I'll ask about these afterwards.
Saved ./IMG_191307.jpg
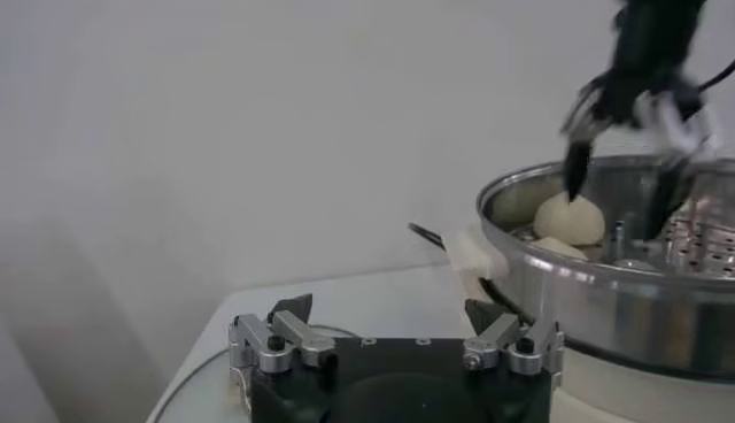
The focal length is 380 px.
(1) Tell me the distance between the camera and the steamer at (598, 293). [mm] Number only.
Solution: 246
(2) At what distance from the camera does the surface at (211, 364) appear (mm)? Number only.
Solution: 519
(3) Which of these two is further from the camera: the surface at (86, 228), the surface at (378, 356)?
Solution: surface at (86, 228)
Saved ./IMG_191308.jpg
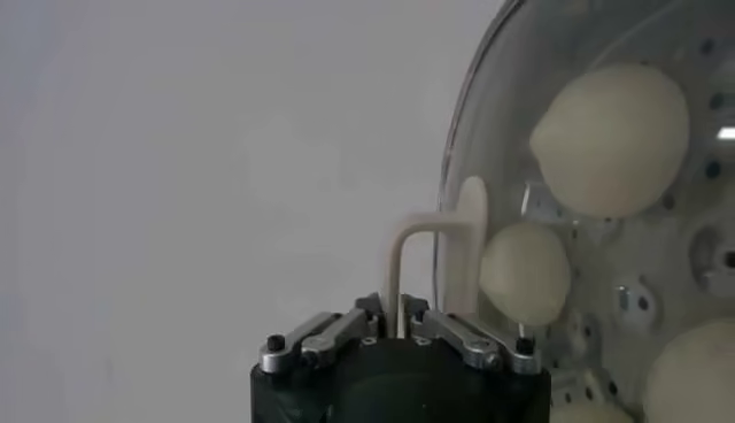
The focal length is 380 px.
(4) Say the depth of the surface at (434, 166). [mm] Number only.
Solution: 454
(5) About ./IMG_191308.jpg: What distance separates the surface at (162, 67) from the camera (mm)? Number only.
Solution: 416
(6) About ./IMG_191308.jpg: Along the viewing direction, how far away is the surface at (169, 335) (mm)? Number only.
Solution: 471
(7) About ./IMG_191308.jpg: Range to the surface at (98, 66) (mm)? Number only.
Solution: 415
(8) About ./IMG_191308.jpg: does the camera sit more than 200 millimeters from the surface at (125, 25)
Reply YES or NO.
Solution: YES
